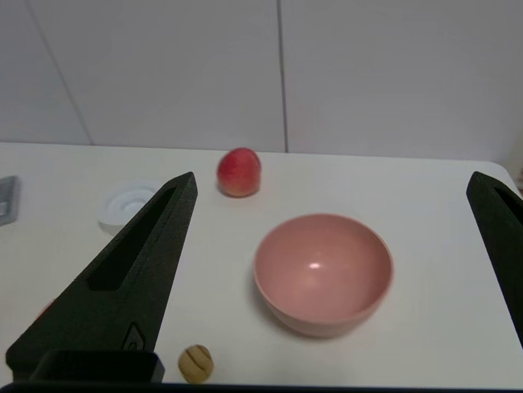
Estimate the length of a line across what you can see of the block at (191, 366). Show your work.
True size ≈ 3.1 cm
Opposite edges: (181, 372), (211, 357)
Size in pixels = √((211 − 181)² + (372 − 357)²) = 34 px
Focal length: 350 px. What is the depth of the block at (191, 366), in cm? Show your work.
Distance = focal length × true size ÷ size in pixels = 350 × 3.1 ÷ 34 = 31.9 cm
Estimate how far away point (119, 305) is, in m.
0.069
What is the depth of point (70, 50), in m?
0.598
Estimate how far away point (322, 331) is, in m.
0.354
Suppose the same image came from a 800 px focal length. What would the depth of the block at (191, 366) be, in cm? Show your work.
Distance = focal length × true size ÷ size in pixels = 800 × 3.1 ÷ 34 = 72.9 cm
